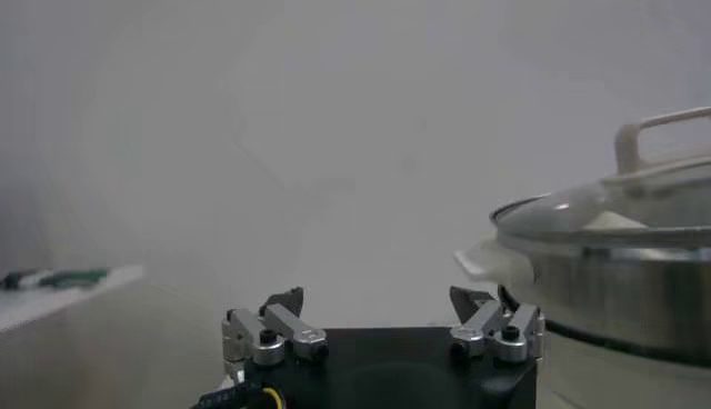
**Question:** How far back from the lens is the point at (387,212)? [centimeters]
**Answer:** 64.2 cm

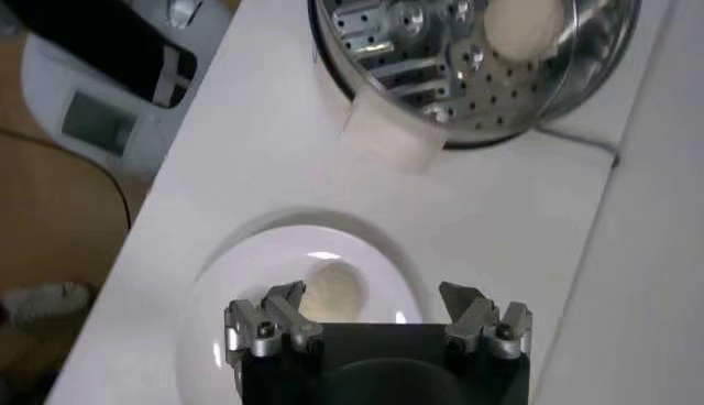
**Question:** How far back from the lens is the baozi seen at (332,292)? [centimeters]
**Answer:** 46.5 cm

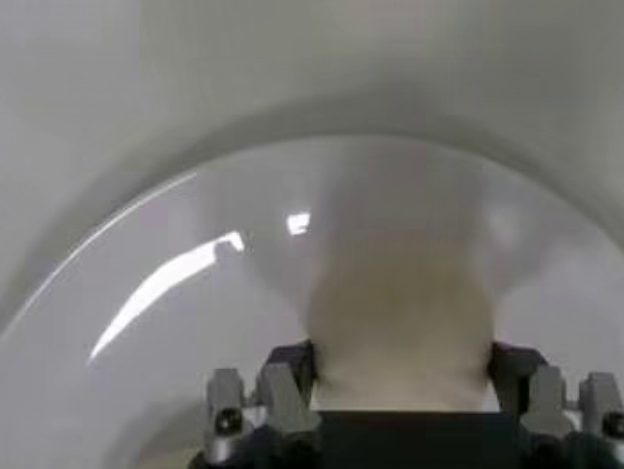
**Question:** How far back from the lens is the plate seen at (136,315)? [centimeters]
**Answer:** 24.6 cm

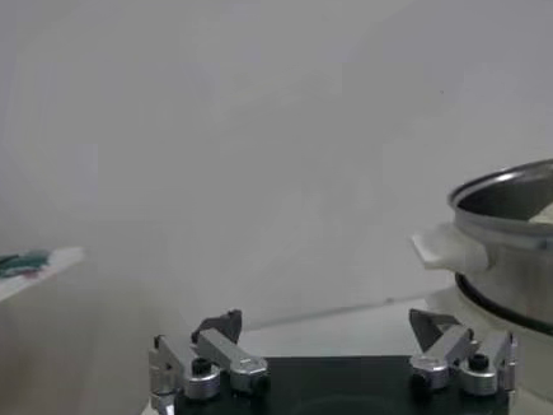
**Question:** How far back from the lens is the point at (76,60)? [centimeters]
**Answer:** 67.1 cm

